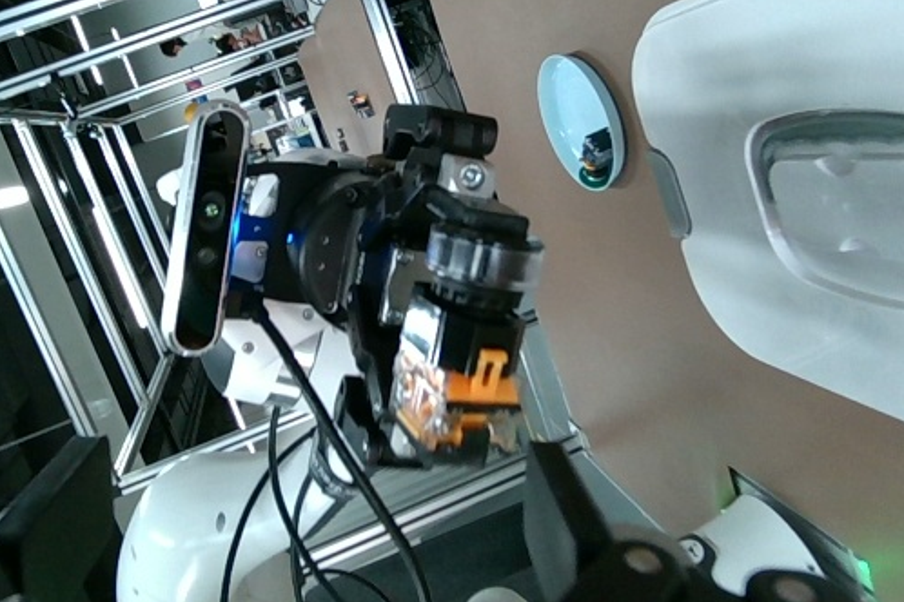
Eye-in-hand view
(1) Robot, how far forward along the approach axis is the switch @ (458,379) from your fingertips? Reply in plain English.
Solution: Along where the gripper points, the separation between its tips and the switch @ (458,379) is 0.04m.
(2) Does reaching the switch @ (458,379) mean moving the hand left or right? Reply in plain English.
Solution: The switch @ (458,379) is positioned to the gripper's right.
